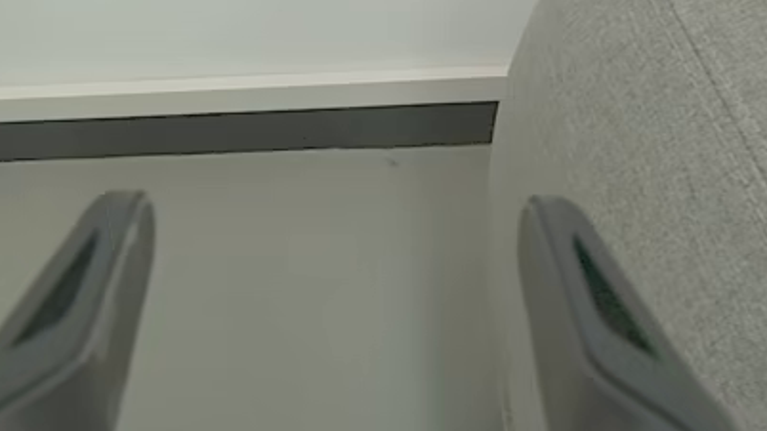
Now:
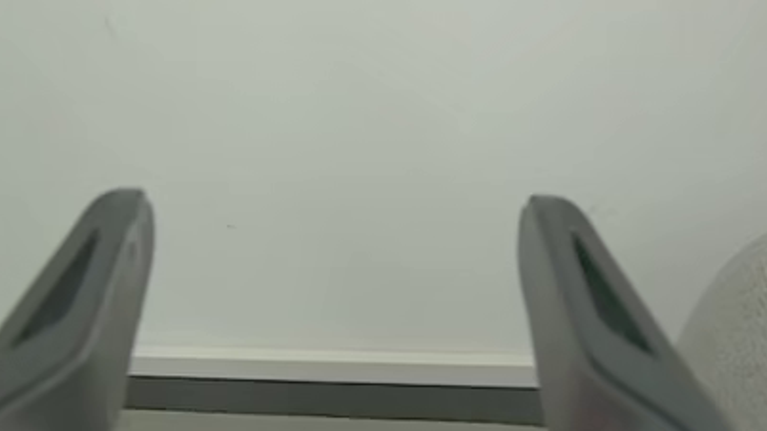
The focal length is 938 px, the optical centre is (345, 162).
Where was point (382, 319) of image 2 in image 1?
[190, 42]
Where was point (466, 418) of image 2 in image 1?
[298, 151]
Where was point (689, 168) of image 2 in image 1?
out of view
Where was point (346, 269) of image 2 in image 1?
out of view
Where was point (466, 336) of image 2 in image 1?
[291, 57]
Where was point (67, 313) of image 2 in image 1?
on the gripper
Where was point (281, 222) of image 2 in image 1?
out of view
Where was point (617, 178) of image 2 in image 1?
out of view
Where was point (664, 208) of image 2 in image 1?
out of view
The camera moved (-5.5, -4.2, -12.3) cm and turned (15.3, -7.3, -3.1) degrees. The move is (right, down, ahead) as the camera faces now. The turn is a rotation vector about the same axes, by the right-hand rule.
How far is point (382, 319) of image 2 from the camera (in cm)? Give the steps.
Match in image 1: (190, 42)
Lens distortion: small
Corrected for the turn = (190, 42) rotated by (-15.3, 7.3, 3.1) degrees = (311, 289)
Disparity in x = 311 - 382 = -71 px
Pixels from centre = 311 - 345 = -34 px
Depth = (focal length · move right - pixels from centre · move ahead) / disparity = (938 · (-5.5) - (-34) · (-12.3)) / (-71) = (-5159 - 418.2) / (-71) = -5577.2 / (-71) = 78.6 cm
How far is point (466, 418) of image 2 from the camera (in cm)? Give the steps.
Match in image 1: (298, 151)
Lens distortion: small
Corrected for the turn = (298, 151) rotated by (-15.3, 7.3, 3.1) degrees = (412, 408)
Disparity in x = 412 - 466 = -54 px
Pixels from centre = 412 - 345 = 67 px
Depth = (focal length · move right - pixels from centre · move ahead) / disparity = (938 · (-5.5) - 67 · (-12.3)) / (-54) = (-5159 - (-824.1)) / (-54) = -4334.9 / (-54) = 80.3 cm
